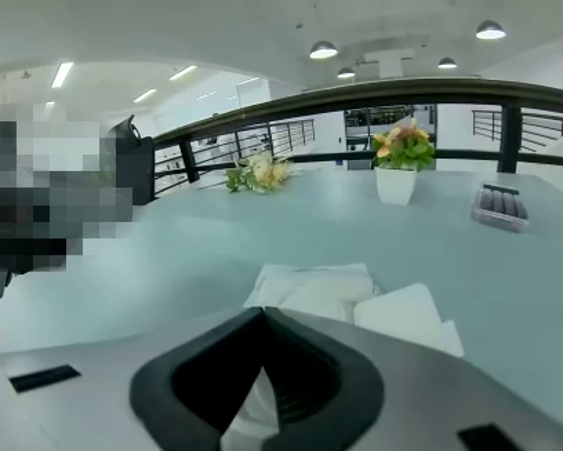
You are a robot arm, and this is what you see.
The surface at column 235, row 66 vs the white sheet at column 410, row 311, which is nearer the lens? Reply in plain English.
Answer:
Between the white sheet at column 410, row 311 and the surface at column 235, row 66, the nearer to the camera turns out to be the white sheet at column 410, row 311.
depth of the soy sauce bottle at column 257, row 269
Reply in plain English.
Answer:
I can't find the soy sauce bottle in this picture.
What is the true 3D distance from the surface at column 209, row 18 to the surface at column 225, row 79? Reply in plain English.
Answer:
In the real scene, the surface at column 209, row 18 and the surface at column 225, row 79 are separated by 233.4 centimetres, point to point.
